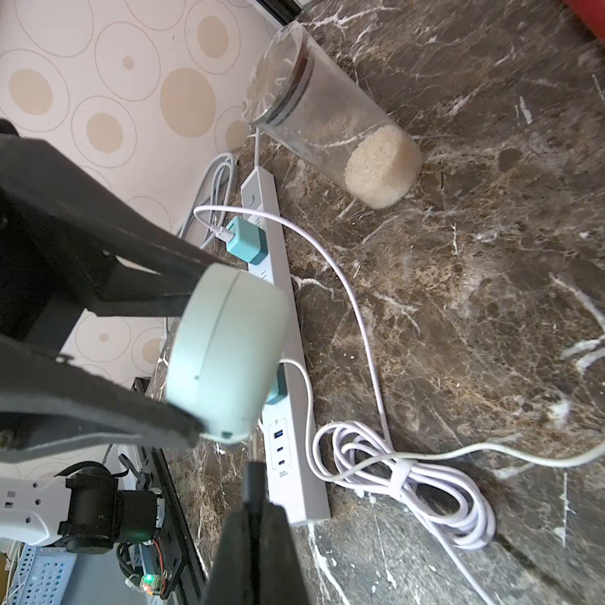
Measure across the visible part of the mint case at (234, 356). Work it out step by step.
Physical size ≈ 2.6 cm
Endpoints: (174, 339), (277, 369)
Size in the image = √((277 - 174)² + (369 - 339)²) = 107 px
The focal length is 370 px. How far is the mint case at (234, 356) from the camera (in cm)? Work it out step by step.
Distance from the camera = focal length · physical size / size in the image = 370 · 2.6 / 107 = 9.0 cm
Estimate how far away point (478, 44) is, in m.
0.315
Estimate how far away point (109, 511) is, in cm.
48.5
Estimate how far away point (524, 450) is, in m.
0.216
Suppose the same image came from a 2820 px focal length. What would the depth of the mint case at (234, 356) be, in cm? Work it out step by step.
Distance from the camera = focal length · physical size / size in the image = 2820 · 2.6 / 107 = 68.5 cm
